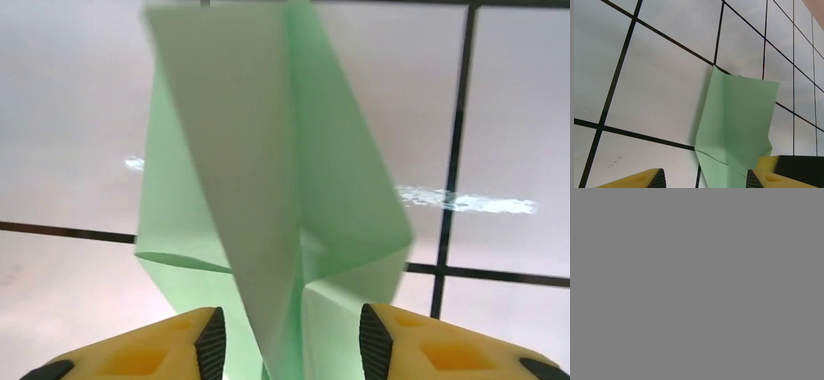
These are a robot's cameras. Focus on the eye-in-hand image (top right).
axial distance tip to the paper seen at (738, 111) (cm) ... 12.4
gripper lateral delta to the paper seen at (738, 111) (cm; count right as positive) ... 3.7
